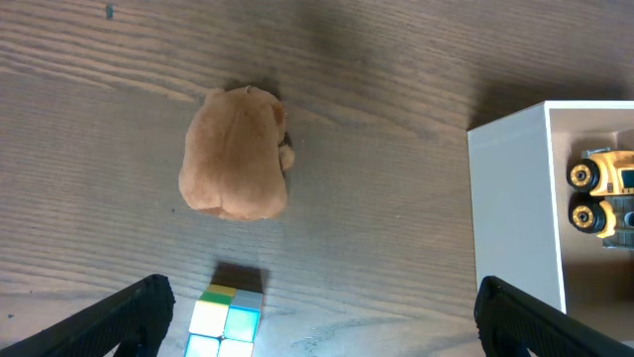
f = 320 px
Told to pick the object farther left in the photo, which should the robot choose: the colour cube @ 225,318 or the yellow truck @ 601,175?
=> the colour cube
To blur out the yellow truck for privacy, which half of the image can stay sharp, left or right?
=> left
